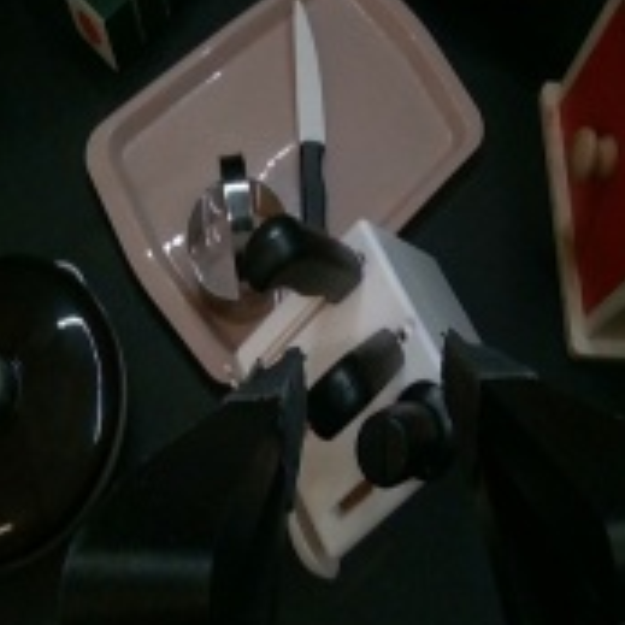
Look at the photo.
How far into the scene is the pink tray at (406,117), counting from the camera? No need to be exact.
36 centimeters

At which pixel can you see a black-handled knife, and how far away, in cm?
(301,117), 34 centimeters

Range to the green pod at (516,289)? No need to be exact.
Not in frame

